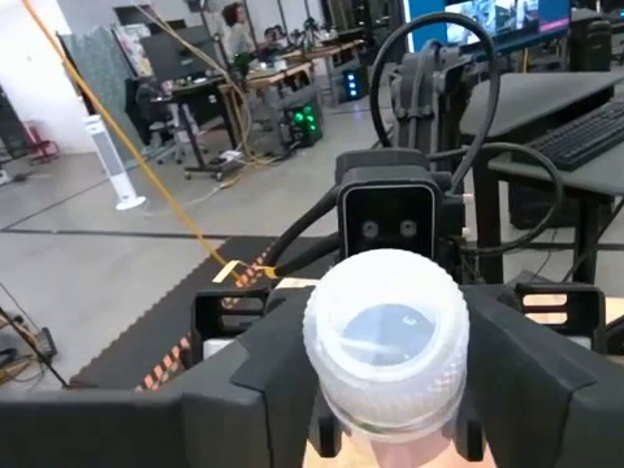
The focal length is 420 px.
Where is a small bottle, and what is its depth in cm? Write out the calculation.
Pixel: (388, 319)
Edge pixels: (310, 358), (466, 358)
Size in pixels = 466 − 310 = 156 px
Real size ≈ 3.0 cm
Distance from the camera = focal length × real size ÷ size in pixels = 420 × 3.0 ÷ 156 = 8.1 cm
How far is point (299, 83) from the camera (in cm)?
547.1
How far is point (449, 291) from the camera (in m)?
0.085
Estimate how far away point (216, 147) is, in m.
5.141
